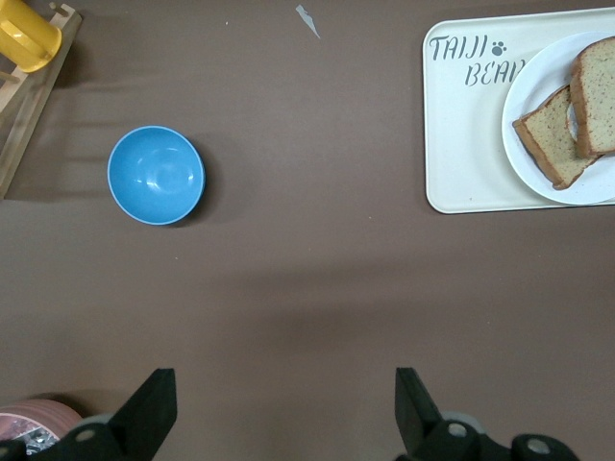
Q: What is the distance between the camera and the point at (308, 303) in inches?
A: 22.4 inches.
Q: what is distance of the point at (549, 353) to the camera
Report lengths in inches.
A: 21.8 inches.
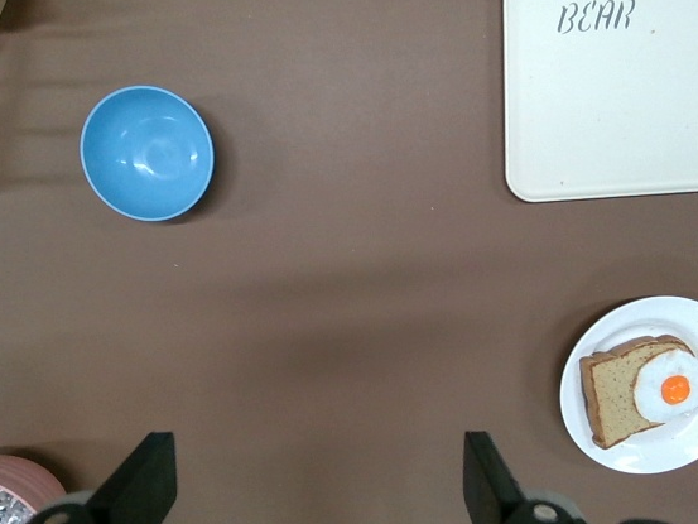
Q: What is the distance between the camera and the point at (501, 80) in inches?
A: 20.7 inches.
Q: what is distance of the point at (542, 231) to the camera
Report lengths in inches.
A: 21.9 inches.
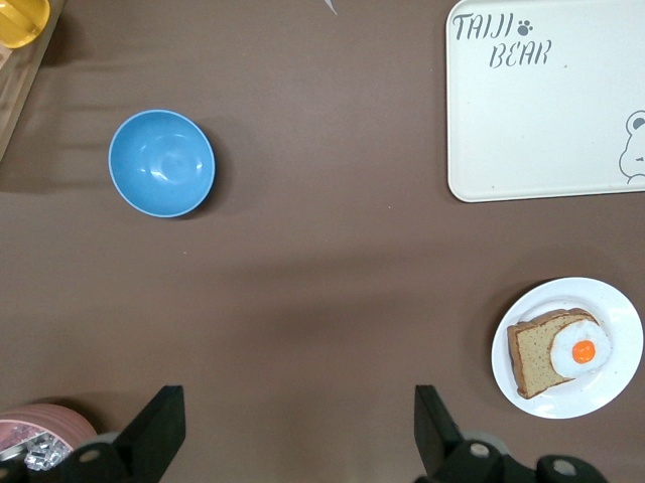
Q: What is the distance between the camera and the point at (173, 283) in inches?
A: 22.4 inches.
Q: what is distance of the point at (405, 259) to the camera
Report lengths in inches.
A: 22.2 inches.
